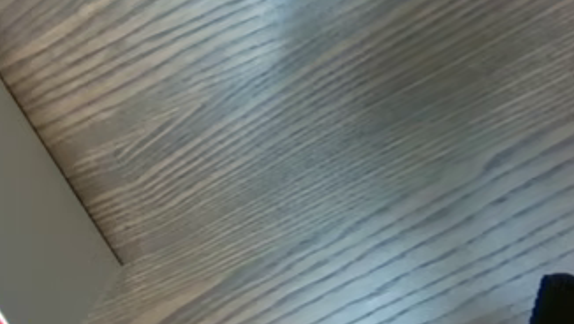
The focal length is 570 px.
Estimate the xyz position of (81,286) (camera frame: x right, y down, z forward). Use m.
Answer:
(-0.104, 0.062, 0.291)

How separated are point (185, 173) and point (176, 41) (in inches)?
2.83

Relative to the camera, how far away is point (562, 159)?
28.6 cm

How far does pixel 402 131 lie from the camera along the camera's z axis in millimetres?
289

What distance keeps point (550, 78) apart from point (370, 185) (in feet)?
0.328

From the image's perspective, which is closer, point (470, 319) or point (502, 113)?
point (502, 113)

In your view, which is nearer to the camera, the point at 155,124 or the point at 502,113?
the point at 502,113

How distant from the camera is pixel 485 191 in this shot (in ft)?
0.970

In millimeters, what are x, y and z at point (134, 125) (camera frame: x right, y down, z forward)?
(-82, -20, 303)

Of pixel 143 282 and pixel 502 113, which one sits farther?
pixel 143 282

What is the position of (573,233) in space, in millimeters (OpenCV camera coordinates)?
(142, 35, 299)

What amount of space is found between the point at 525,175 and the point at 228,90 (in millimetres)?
154

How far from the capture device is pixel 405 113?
0.937 ft

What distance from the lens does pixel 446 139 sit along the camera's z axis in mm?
288

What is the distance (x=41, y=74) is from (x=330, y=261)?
0.610 ft

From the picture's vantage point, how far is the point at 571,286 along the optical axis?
0.088 m

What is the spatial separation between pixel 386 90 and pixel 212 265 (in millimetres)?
138

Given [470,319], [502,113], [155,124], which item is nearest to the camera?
[502,113]

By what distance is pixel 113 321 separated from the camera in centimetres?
34.9

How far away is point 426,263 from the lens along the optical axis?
31.4cm

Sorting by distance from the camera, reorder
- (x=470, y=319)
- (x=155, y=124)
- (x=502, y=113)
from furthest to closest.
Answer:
(x=470, y=319)
(x=155, y=124)
(x=502, y=113)

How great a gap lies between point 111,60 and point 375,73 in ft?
0.446

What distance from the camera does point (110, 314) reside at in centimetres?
34.8
